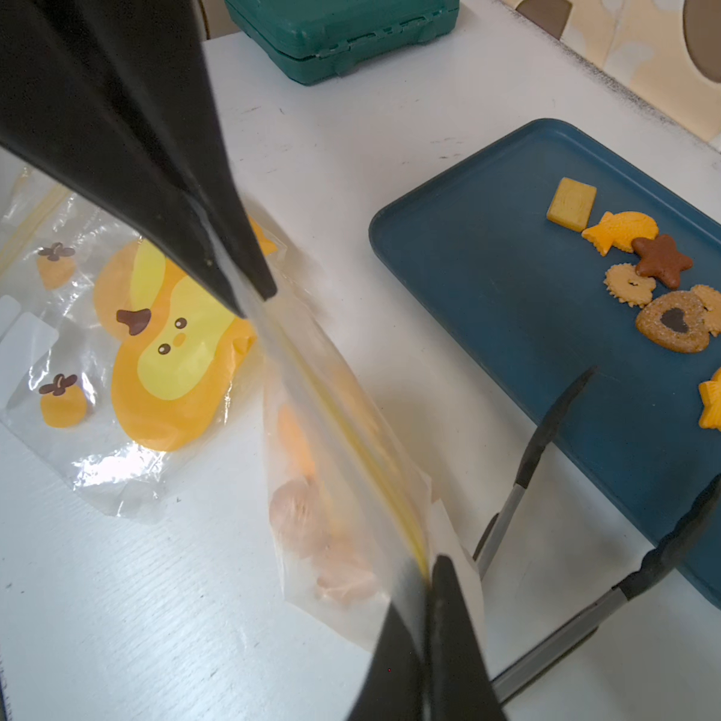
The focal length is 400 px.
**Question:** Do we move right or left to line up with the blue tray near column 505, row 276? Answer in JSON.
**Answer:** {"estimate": "right"}

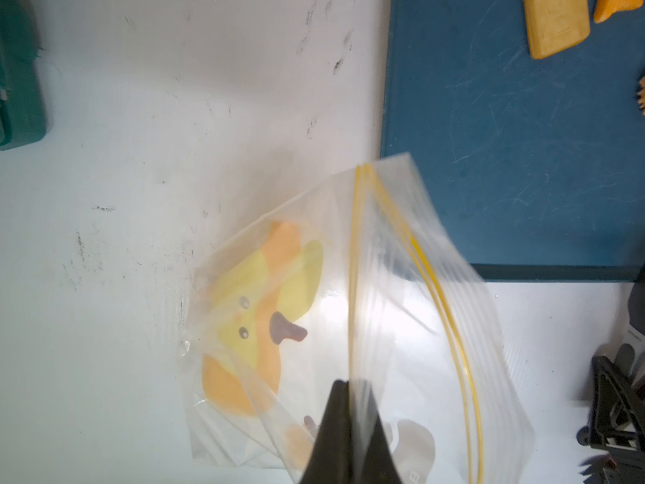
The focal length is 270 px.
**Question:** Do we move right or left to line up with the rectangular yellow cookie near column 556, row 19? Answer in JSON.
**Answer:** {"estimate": "right"}

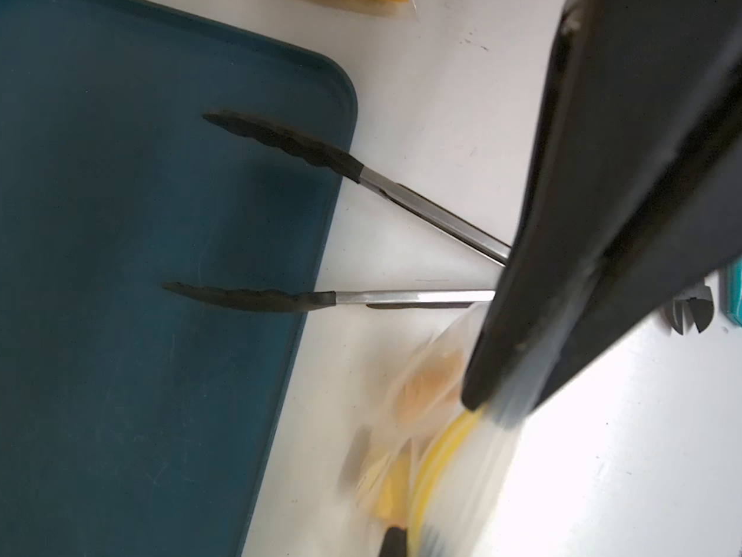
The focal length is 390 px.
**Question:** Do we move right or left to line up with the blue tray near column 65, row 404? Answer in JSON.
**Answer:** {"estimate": "left"}

